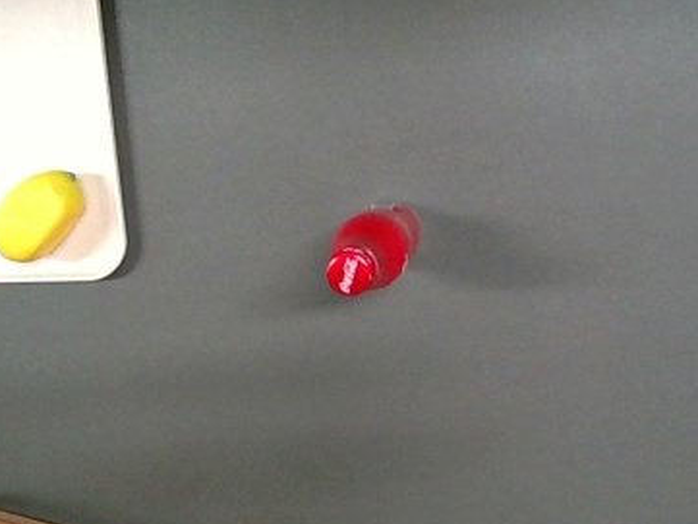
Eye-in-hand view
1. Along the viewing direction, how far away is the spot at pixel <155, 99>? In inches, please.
24.5
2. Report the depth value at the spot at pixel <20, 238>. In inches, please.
24.0
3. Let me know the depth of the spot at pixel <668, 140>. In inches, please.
22.1
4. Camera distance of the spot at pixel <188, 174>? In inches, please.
24.7
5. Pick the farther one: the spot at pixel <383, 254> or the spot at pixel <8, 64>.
spot at pixel <8, 64>
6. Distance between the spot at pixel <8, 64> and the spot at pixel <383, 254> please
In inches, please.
14.8
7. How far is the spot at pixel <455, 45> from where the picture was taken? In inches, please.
22.7
